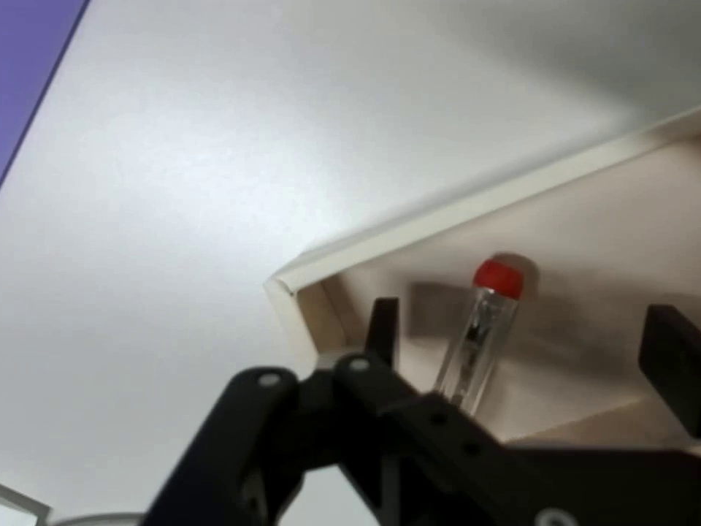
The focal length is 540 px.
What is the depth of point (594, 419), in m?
0.192
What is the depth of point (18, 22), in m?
0.167
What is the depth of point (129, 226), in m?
0.182
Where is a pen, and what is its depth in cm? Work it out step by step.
Pixel: (477, 340)
Edges: (462, 329), (502, 344)
Span in pixels = sqrt((502 - 462)**2 + (344 - 329)**2) = 43 px
Real span ~ 1.4 cm
Distance = focal length * real span / span in pixels = 540 * 1.4 / 43 = 17.6 cm
